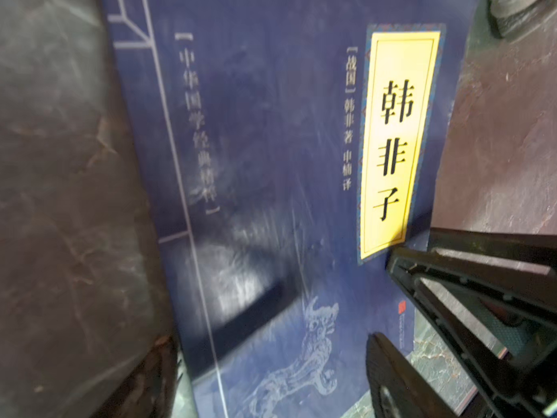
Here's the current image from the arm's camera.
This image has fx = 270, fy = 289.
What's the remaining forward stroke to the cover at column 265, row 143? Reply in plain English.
Along the gripper's pointing direction, the cover at column 265, row 143 lies ahead of the fingertips by 27mm.
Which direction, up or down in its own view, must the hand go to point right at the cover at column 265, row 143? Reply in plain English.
To point right at the cover at column 265, row 143, the image-frame shift for the gripper is up.
